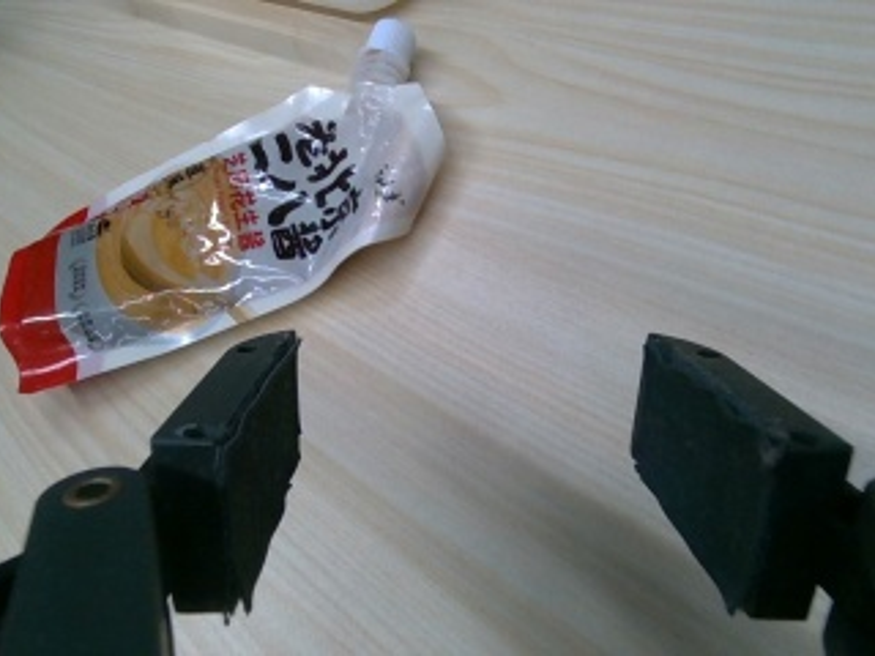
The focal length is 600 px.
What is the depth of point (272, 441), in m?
0.086
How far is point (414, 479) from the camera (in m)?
0.151
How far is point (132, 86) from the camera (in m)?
0.294
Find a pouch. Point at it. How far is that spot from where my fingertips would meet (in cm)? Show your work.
Where the fingertips would meet: pixel (456, 362), depth ≈ 11.2 cm
Pouch: pixel (214, 230), depth ≈ 19.8 cm
Ahead = object depth - fingertip depth = 19.8 - 11.2 = 8.6 cm
Right of the fingertips ≈ -7.4 cm
Down from the fingertips ≈ -3.9 cm
Straight-line distance = √(ahead² + right² + down²) = √(8.6² + (-7.4)² + (-3.9)²) = 12.0 cm
